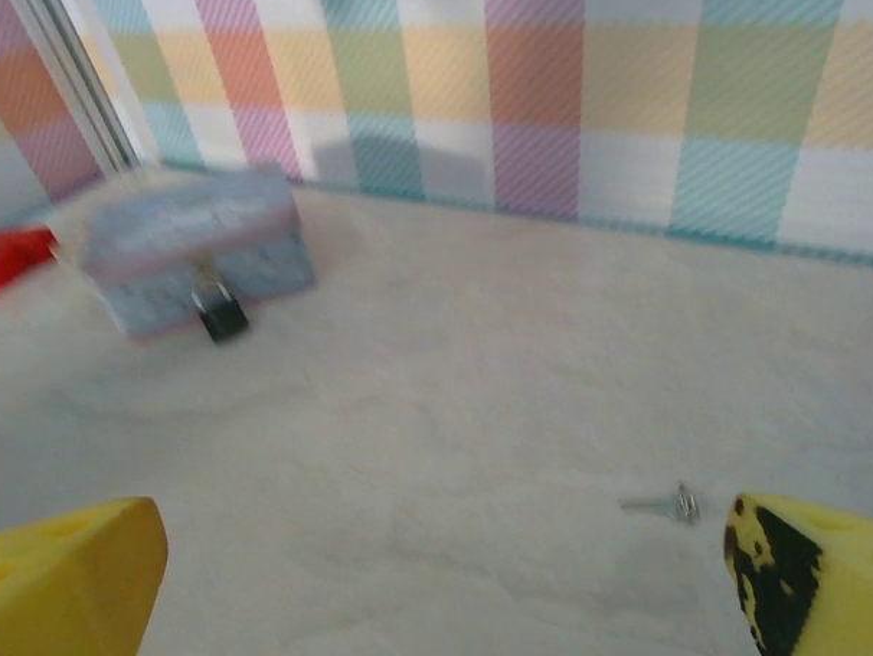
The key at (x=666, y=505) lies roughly 257 millimeters from the fingertips.
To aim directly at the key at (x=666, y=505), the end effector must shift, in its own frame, down.
